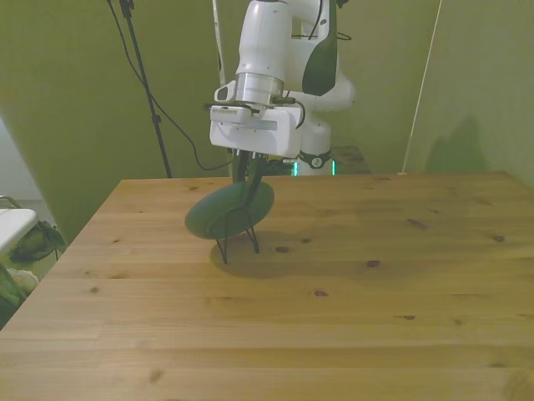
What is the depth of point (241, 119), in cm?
58.2
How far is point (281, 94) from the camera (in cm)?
56.1
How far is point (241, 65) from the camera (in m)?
0.54
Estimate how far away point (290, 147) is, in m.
0.52
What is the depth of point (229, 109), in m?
0.58
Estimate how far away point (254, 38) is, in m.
0.52
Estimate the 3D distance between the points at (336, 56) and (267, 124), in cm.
19.2
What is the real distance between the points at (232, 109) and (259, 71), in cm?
8.7
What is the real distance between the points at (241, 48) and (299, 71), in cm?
11.7
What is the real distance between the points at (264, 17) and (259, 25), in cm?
1.5
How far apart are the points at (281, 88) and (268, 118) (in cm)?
6.3
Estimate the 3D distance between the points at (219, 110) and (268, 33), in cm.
16.0
